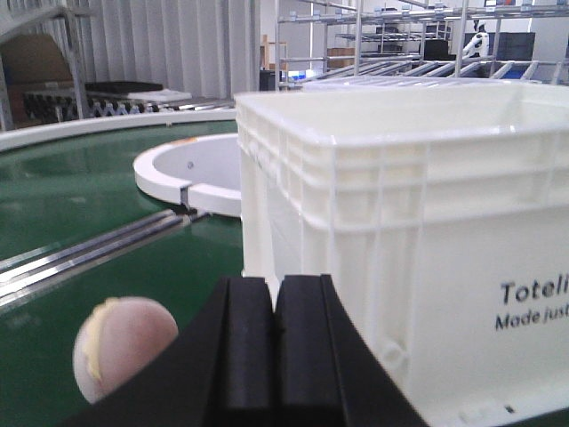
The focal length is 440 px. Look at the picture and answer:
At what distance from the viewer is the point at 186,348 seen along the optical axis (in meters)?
0.084

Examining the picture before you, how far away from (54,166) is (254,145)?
846 millimetres

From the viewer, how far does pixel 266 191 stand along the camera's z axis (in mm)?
450

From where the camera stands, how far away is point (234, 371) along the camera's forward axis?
0.270ft

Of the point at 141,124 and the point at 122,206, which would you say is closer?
the point at 122,206

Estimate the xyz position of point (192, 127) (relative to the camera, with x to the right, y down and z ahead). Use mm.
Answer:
(-303, -246, 1611)

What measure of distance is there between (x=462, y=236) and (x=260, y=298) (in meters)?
0.203

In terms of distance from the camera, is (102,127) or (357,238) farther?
(102,127)

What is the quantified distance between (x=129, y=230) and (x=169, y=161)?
0.410m

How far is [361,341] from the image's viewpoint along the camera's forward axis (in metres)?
0.089

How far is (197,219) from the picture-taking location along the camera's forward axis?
751mm

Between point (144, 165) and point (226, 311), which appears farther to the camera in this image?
point (144, 165)

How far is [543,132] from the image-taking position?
0.836 ft

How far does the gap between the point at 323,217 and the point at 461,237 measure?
0.281ft

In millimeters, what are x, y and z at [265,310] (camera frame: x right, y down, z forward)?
(-2, 26, 99)

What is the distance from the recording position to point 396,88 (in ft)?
1.730

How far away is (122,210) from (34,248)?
0.554 ft

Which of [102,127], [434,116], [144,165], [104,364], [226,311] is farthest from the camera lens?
[102,127]

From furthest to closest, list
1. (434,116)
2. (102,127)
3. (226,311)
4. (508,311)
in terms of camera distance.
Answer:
(102,127), (434,116), (508,311), (226,311)

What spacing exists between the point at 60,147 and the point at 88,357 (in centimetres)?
112.3

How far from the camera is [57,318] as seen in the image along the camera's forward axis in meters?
0.472

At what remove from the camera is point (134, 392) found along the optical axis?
0.071 meters

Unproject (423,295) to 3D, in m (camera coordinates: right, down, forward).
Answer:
(0.094, 0.064, 0.279)
